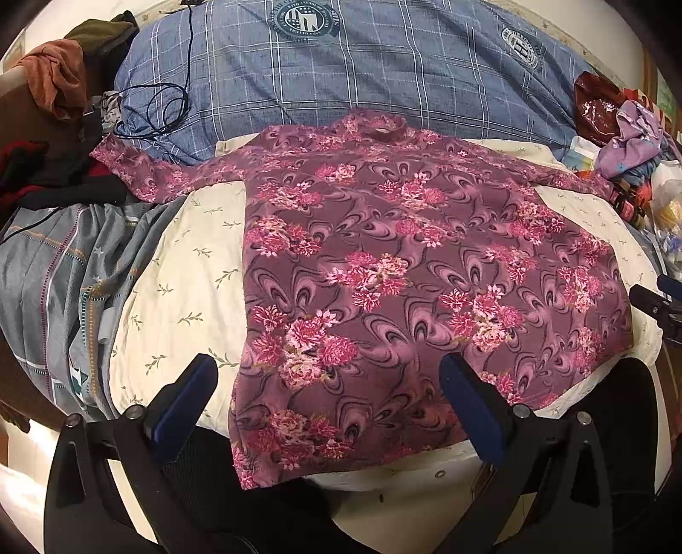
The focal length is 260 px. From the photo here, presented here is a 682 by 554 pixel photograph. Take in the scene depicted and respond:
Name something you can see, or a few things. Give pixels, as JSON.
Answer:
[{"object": "black cable", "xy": [157, 107]}]

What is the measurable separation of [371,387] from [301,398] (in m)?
0.05

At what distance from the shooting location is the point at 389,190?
0.29 metres

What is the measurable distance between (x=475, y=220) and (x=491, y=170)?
0.16 metres

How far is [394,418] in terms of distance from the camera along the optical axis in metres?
0.17

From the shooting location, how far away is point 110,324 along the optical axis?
0.20m

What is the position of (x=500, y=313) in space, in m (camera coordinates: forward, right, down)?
(0.188, 0.143, 0.028)

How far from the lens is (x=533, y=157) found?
0.44 meters

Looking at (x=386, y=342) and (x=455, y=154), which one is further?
(x=455, y=154)

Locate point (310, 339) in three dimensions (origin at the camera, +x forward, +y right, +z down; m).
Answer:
(0.187, -0.015, 0.042)

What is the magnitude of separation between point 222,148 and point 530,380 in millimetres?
597

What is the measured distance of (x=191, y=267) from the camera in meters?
0.23

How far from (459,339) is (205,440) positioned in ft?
0.67

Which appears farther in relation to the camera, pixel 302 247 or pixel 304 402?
pixel 302 247

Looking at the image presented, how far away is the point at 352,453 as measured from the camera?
0.16 meters

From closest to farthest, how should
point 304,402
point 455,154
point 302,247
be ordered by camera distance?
point 304,402 < point 302,247 < point 455,154

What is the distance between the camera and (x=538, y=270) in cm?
20.5

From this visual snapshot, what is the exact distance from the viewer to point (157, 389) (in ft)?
0.54
